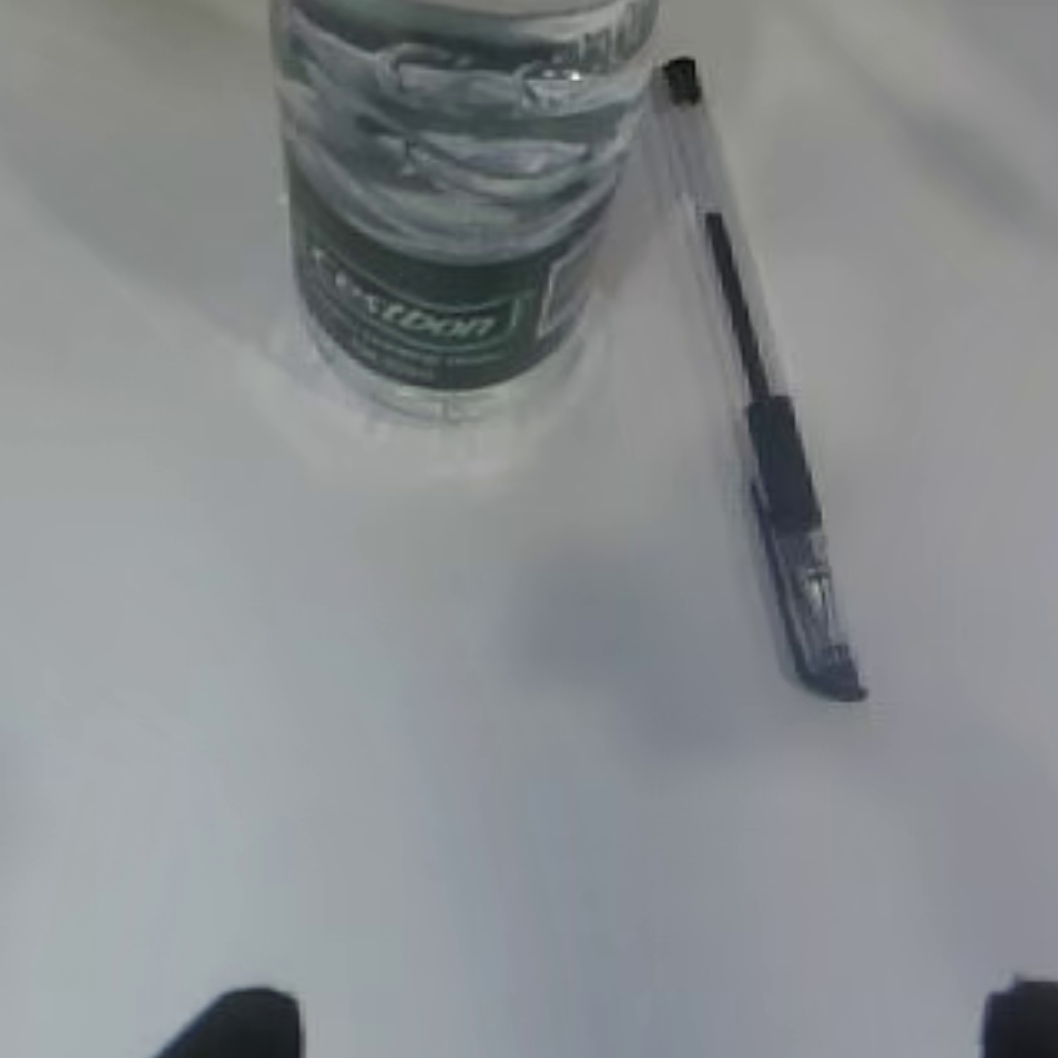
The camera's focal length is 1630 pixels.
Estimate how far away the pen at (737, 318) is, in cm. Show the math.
Actual size: about 15.1 cm
Opposite edges: (672, 61), (835, 699)
Size in the image = sqrt((835 - 672)^2 + (699 - 61)^2) = 658 px
Distance = focal length * actual size / size in the image = 1630 * 15.1 / 658 = 37.4 cm
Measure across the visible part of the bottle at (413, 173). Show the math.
Actual size: about 5.5 cm
Opposite edges: (287, 173), (620, 173)
Size in the image = 620 - 287 = 333 px
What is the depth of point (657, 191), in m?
0.368
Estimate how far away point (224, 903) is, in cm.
31.8
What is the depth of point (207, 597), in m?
0.332
